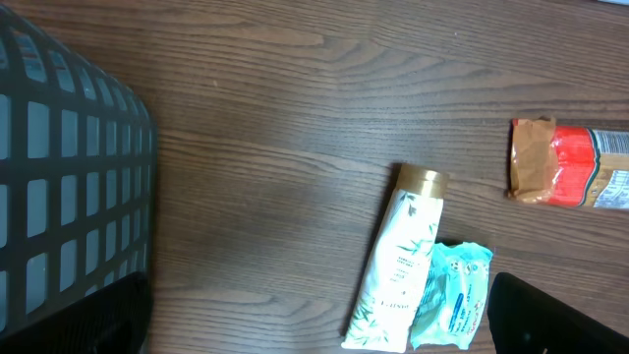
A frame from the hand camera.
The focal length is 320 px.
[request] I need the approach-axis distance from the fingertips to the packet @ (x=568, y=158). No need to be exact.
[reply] 0.24 meters
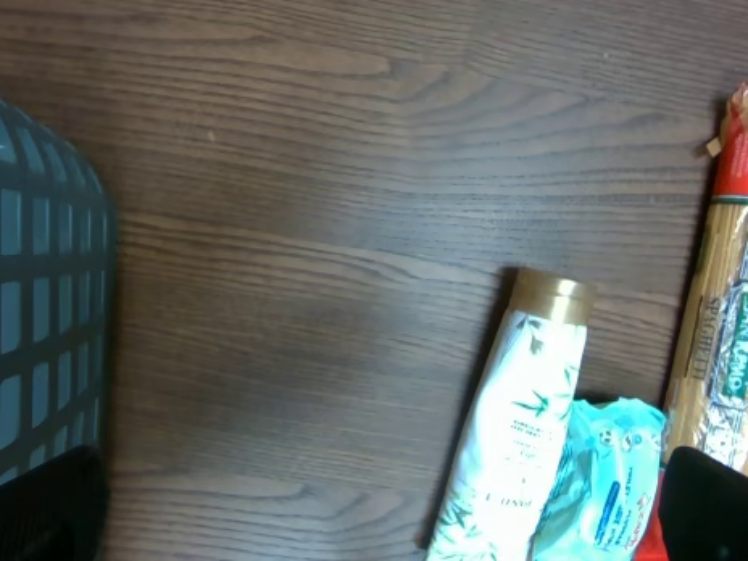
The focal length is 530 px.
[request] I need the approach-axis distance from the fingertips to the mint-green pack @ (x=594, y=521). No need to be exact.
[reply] 0.16 meters
